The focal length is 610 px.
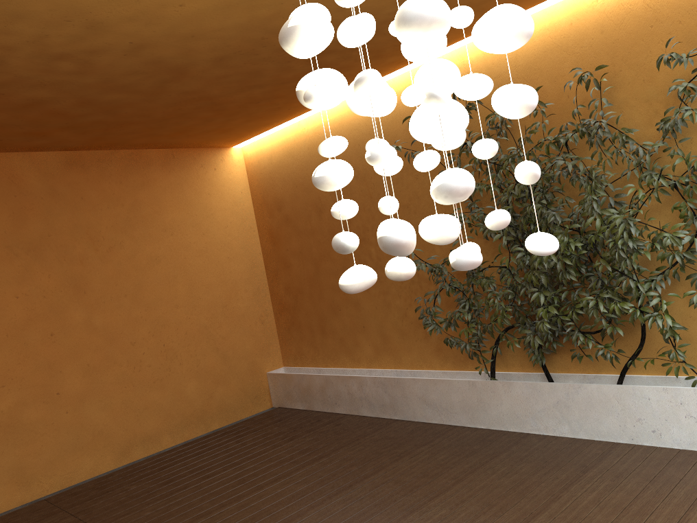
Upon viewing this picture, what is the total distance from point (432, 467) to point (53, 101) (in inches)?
144

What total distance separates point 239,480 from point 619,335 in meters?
3.01

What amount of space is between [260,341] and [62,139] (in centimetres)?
296

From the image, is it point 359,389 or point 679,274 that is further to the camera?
point 359,389

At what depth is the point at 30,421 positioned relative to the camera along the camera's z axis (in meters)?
5.24

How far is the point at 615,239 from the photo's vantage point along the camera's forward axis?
391 centimetres

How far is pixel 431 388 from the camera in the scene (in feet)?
17.0

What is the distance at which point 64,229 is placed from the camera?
561 centimetres

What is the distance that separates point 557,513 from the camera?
325 centimetres

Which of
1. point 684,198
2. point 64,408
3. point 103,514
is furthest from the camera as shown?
point 64,408

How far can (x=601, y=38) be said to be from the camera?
3986mm

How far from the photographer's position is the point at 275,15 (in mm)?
3484

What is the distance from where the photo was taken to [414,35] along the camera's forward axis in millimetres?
1399

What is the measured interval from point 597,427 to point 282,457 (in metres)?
2.46

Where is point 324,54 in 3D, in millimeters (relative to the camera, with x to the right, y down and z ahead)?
(-169, -1473, 4331)

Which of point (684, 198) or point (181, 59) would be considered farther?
point (181, 59)

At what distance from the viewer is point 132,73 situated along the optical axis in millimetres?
3978

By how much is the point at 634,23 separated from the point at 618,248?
56.8 inches

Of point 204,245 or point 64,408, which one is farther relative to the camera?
point 204,245

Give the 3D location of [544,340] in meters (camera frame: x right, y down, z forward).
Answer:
(1.40, 0.56, 4.35)

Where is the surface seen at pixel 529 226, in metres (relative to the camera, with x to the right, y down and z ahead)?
(1.27, -0.25, 4.27)

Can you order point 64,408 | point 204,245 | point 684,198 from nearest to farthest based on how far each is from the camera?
1. point 684,198
2. point 64,408
3. point 204,245

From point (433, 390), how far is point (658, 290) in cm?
208
